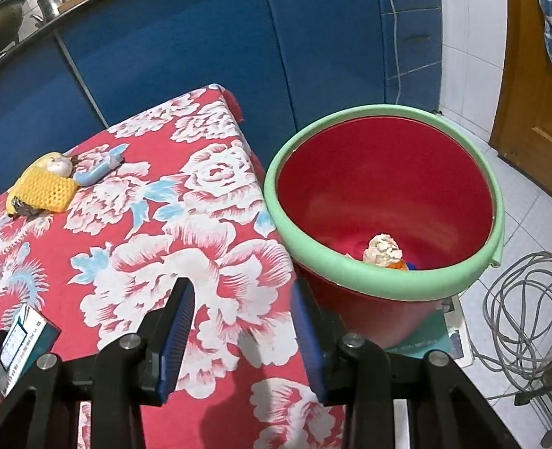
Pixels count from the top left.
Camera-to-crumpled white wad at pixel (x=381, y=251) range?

approximately 17.4 inches

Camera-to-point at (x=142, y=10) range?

approximately 16.9 inches

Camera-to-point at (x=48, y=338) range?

approximately 7.0 inches

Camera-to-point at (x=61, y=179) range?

approximately 12.3 inches

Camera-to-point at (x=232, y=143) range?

approximately 12.2 inches

